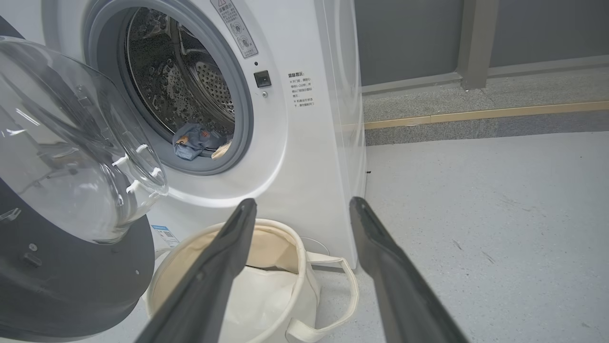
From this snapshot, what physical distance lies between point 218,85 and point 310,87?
0.63m

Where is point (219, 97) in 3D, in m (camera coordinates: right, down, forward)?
(-0.315, -0.344, 0.871)

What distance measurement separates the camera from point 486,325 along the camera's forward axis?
0.46 meters

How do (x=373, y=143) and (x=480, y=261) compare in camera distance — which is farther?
(x=373, y=143)

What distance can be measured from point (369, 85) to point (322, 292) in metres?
1.18

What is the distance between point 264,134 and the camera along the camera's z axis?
429mm

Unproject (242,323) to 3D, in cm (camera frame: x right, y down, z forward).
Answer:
(-13.4, 29.1, 50.6)

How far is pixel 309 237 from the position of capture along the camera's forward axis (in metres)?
0.55

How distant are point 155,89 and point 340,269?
77.3 cm

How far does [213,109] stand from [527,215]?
1.07 meters

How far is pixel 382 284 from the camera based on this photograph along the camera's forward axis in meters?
0.08

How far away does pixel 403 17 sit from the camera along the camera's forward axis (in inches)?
43.52

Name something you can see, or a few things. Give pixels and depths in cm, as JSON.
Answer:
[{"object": "brass-edged stone kerb", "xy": [476, 97], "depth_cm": 100.9}, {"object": "speckled grey floor", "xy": [476, 215], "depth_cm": 68.3}]

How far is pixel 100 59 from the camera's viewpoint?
431 millimetres

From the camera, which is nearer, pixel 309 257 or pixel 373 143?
pixel 309 257

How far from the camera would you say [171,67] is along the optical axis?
77.9 centimetres

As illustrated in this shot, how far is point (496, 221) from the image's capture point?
648 millimetres

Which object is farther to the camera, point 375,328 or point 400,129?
point 400,129
